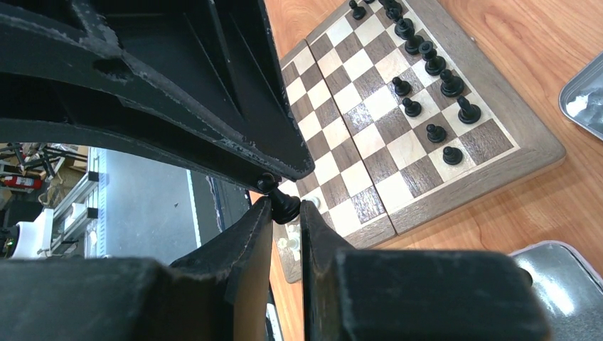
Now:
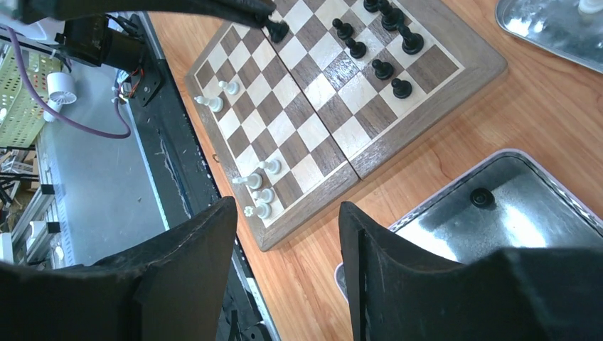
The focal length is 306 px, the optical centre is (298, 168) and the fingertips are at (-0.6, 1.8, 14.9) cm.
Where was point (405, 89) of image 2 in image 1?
[456, 157]
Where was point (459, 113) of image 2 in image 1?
[507, 188]
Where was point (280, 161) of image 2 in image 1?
[320, 200]
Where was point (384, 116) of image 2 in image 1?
[430, 178]
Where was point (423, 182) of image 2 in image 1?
[459, 248]
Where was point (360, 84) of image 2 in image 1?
[410, 142]
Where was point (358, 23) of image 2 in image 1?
[417, 83]
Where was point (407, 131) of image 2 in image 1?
[452, 198]
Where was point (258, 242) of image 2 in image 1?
[285, 272]
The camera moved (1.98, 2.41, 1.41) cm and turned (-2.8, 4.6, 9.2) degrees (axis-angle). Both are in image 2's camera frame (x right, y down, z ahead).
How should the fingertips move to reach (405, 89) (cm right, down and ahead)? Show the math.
Same point in image 1: (456, 157)
Lens distortion: small
Corrected for the turn = (456, 157) rotated by (2.8, -4.6, -9.2) degrees = (422, 120)
Shift in y = 120 - 89 = 31 px
Pixels from centre = 120 - 168 = -48 px
Depth = (focal length * move down - pixels from centre * move ahead) / shift = (306 * 2.41 - (-48) * 1.41) / 31 = (737.46 - (-67.68)) / 31 = 805.14 / 31 = 26.0 cm
Right of the camera = (x - centre x) * depth / focal length = (405 - 298) * 26.0 / 306 = 9.1 cm
Down from the camera = (y - centre y) * depth / focal length = (89 - 168) * 26.0 / 306 = -6.7 cm
From the fingertips = (right, down, depth) - fingertips = (9.1, -6.7, 26.0) - (-0.6, 1.8, 14.9) = (9.7, -8.5, 11.1) cm
Between the fingers? no
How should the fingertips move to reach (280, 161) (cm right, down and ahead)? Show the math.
Same point in image 1: (320, 200)
Lens distortion: small
Corrected for the turn = (320, 200) rotated by (2.8, -4.6, -9.2) degrees = (299, 183)
Shift in y = 183 - 161 = 22 px
Pixels from centre = 183 - 168 = 15 px
Depth = (focal length * move down - pixels from centre * move ahead) / shift = (306 * 2.41 - 15 * 1.41) / 22 = (737.46 - 21.15) / 22 = 716.31 / 22 = 32.6 cm
Right of the camera = (x - centre x) * depth / focal length = (280 - 298) * 32.6 / 306 = -1.9 cm
Down from the camera = (y - centre y) * depth / focal length = (161 - 168) * 32.6 / 306 = -0.7 cm
From the fingertips = (right, down, depth) - fingertips = (-1.9, -0.7, 32.6) - (-0.6, 1.8, 14.9) = (-1.3, -2.5, 17.7) cm
Between the fingers? no
